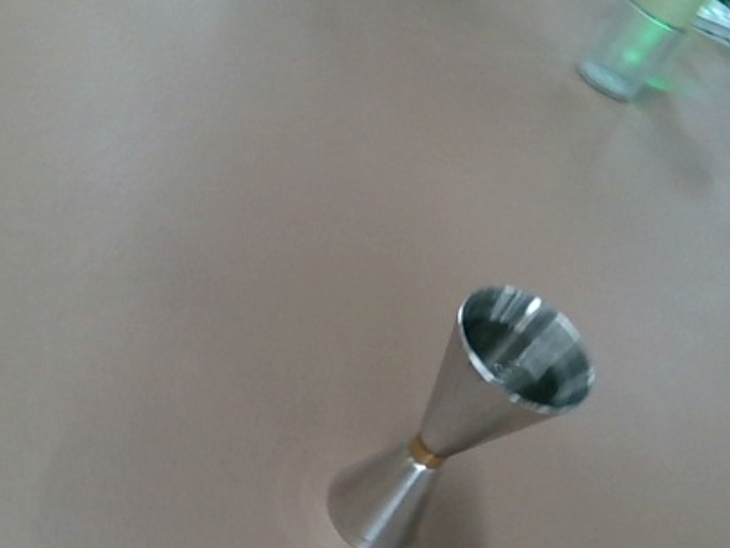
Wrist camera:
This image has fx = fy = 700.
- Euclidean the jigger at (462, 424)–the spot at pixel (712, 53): 39.2 in
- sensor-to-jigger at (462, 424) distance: 8.9 in
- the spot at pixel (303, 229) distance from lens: 15.4 in
